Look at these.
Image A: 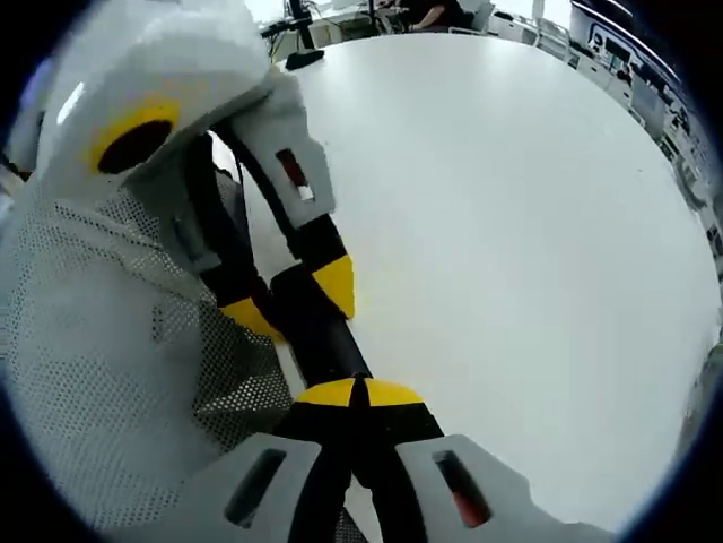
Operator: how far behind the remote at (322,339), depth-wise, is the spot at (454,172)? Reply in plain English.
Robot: Roughly 5.4 cm farther from the camera.
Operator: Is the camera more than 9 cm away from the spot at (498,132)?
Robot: Yes.
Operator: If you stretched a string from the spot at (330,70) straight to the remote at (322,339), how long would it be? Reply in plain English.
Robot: Close to 45.7 cm.
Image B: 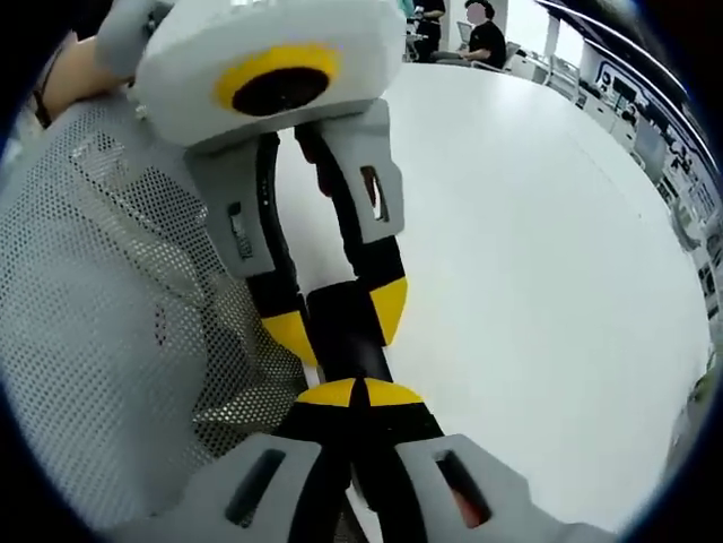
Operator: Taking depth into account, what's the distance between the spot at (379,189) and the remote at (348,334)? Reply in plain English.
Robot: That's roughly 8.3 cm.
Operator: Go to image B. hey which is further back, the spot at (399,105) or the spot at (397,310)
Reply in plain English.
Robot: The spot at (399,105).
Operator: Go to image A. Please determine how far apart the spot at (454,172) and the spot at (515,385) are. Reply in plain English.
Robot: Best guess: 17.8 cm.
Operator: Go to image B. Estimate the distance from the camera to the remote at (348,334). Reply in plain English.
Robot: About 13.7 cm.
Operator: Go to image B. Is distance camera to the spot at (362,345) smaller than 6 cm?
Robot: No.
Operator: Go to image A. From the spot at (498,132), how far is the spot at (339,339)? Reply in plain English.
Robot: Just about 27.0 cm.
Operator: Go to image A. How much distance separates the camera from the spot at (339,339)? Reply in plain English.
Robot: 13.6 cm.
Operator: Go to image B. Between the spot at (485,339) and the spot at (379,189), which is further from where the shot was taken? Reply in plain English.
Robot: The spot at (485,339) is further away.
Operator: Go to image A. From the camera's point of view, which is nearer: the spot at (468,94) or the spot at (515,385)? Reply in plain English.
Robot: It looks like the spot at (515,385) is nearer.
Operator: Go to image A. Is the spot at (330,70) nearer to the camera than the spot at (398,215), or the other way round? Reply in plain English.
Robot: I'd say the spot at (398,215).
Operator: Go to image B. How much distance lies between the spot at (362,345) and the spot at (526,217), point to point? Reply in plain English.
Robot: Just about 20.6 cm.
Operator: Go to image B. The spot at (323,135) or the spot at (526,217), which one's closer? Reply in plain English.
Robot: It's the spot at (323,135).
